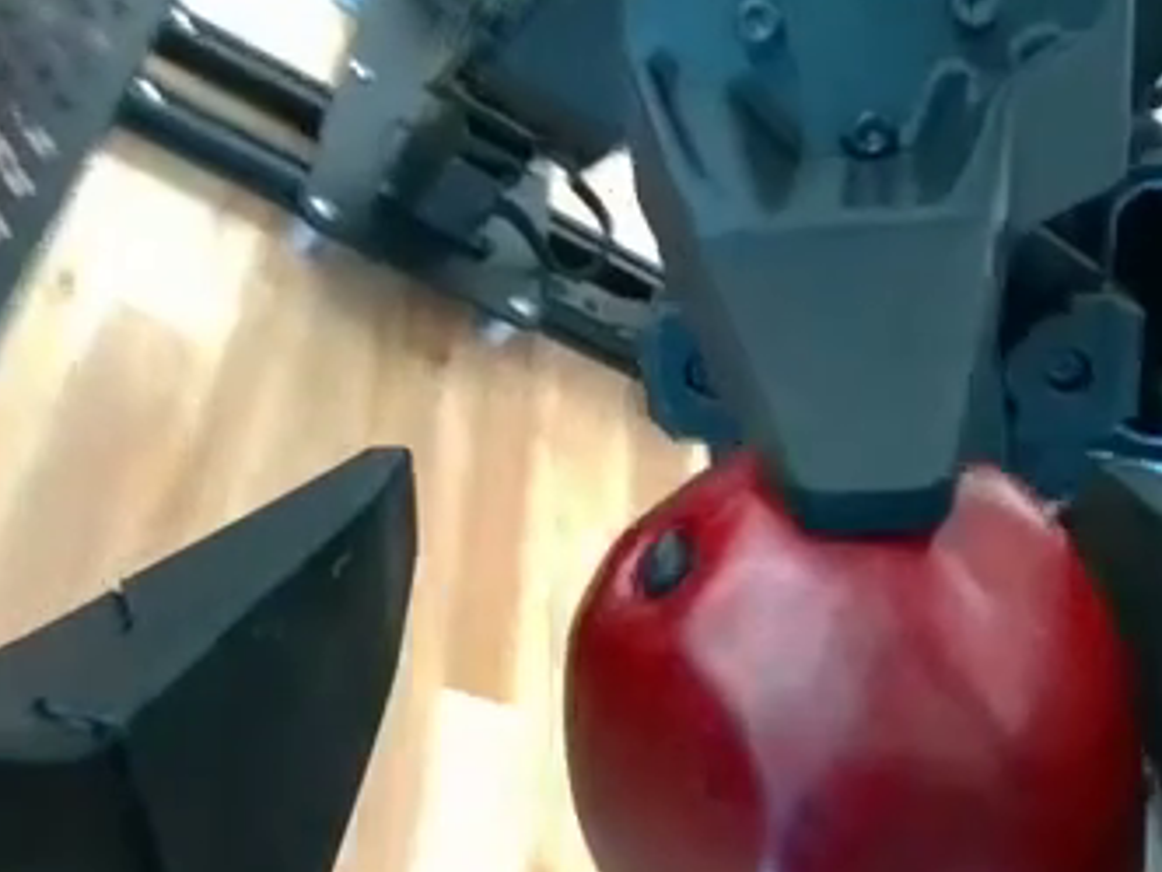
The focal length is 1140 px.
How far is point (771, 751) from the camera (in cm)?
8.1
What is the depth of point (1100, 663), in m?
0.09
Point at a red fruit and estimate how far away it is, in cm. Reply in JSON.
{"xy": [859, 744], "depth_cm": 8.0}
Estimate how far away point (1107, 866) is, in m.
0.08
